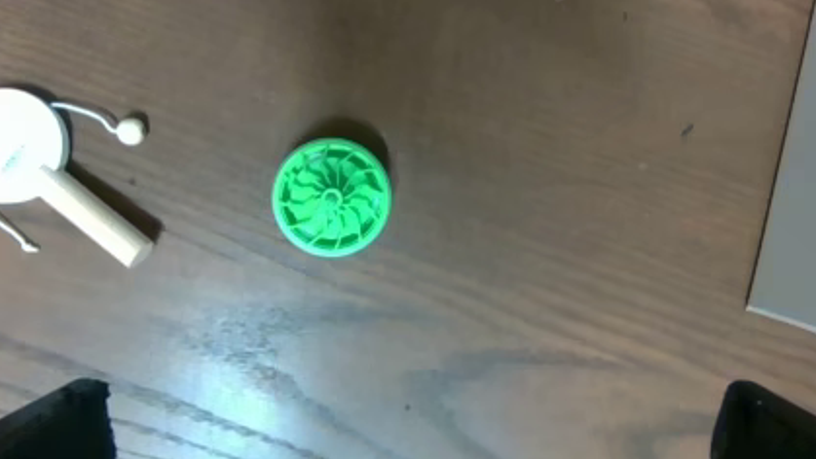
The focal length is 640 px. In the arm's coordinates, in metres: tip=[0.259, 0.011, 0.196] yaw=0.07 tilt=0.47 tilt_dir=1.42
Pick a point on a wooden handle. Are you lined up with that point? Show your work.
Wooden handle: pixel (63, 191)
Spot straight below the gripper: (350, 261)
Offset right in the picture ~ -0.126 m
Offset up in the picture ~ 0.032 m
Picture right, in the arm's axes = (cos(yaw), sin(yaw)) = (cos(0.07), sin(0.07)) = (0.998, 0.070)
Picture up, in the arm's axes = (-sin(yaw), cos(yaw)) = (-0.070, 0.998)
Move = offset right * picture right + offset up * picture up = -0.126 * (0.998, 0.070) + 0.032 * (-0.070, 0.998) = (-0.128, 0.023) m
New position = tip + move = (0.259, 0.011) + (-0.128, 0.023) = (0.131, 0.034) m
Distance to move = sqrt((-0.128)**2 + 0.023**2) = 0.130 m
Lined up (within 0.02 m)? 0.130 >= 0.02, so no
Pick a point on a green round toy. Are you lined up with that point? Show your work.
Green round toy: pixel (332, 183)
Spot straight below the gripper: (350, 261)
Offset right in the picture ~ -0.009 m
Offset up in the picture ~ 0.037 m
Picture right, in the arm's axes = (cos(yaw), sin(yaw)) = (cos(0.07), sin(0.07)) = (0.998, 0.070)
Picture up, in the arm's axes = (-sin(yaw), cos(yaw)) = (-0.070, 0.998)
Move = offset right * picture right + offset up * picture up = -0.009 * (0.998, 0.070) + 0.037 * (-0.070, 0.998) = (-0.012, 0.036) m
New position = tip + move = (0.259, 0.011) + (-0.012, 0.036) = (0.247, 0.047) m
Distance to move = sqrt((-0.012)**2 + 0.036**2) = 0.038 m
Lined up (within 0.02 m)? 0.038 >= 0.02, so no
